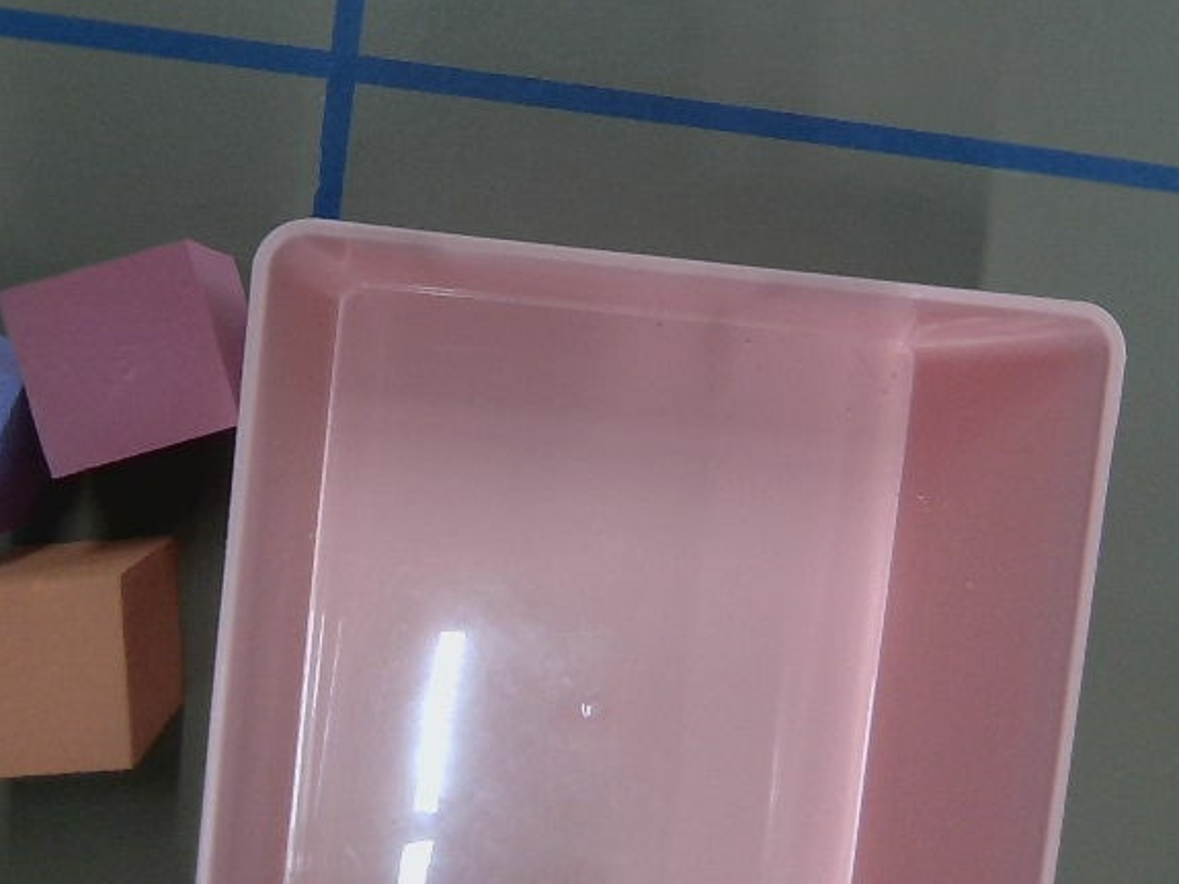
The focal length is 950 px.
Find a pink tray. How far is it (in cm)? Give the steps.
Location: (689, 284)
Opposite edges: (228, 548), (1087, 631)
Span in pixels = sqrt((1087 - 228)^2 + (631 - 548)^2) = 863 px
Real span ≈ 25.1 cm
Distance from the camera = focal length * real span / span in pixels = 950 * 25.1 / 863 = 27.6 cm
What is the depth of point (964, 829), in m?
0.319
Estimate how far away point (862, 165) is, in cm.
36.7
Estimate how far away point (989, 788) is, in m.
0.310
